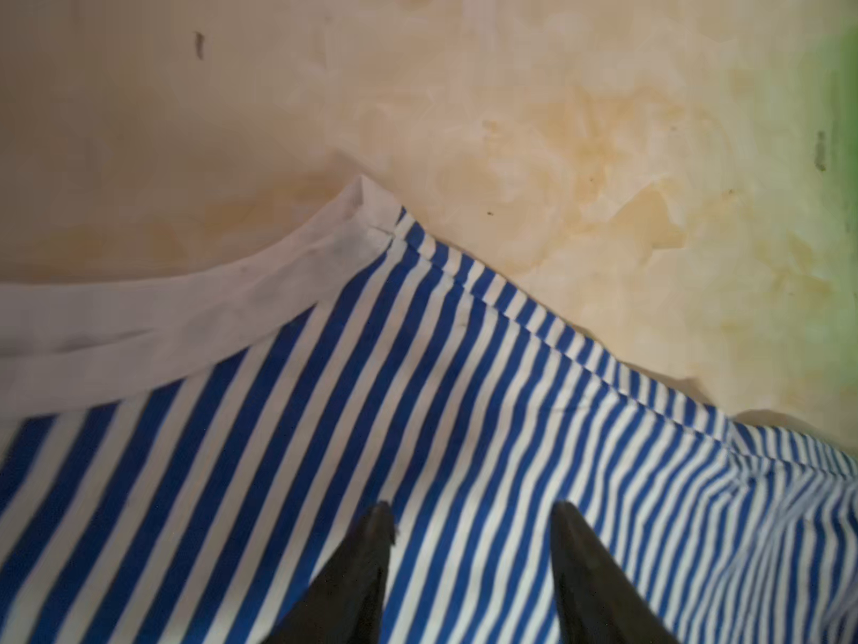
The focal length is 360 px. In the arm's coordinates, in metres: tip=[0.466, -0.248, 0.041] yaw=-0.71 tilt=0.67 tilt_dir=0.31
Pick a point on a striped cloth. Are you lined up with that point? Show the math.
Striped cloth: at (153, 515)
Going straight down, the gripper lands at: (436, 495)
Error right in the picture ≈ -0.073 m
Error up in the picture ≈ 0.005 m, ignoring height (the point only appears below the landing spot because of the viewpoint)
Picture right, in the arm's axes = (cos(yaw), sin(yaw)) = (cos(-0.71), sin(-0.71)) = (0.758, -0.652)
Picture up, in the arm's axes = (-sin(yaw), cos(yaw)) = (0.652, 0.758)
Move = error right · picture right + error up · picture up = -0.073 · (0.758, -0.652) + 0.005 · (0.652, 0.758) = (-0.052, 0.051) m
Target = tip + move = (0.466, -0.248) + (-0.052, 0.051) = (0.414, -0.197) m
Length of the move = √((-0.052)² + 0.051²) = 0.073 m
Lined up (within 0.02 m)? 0.073 ≥ 0.02, so no
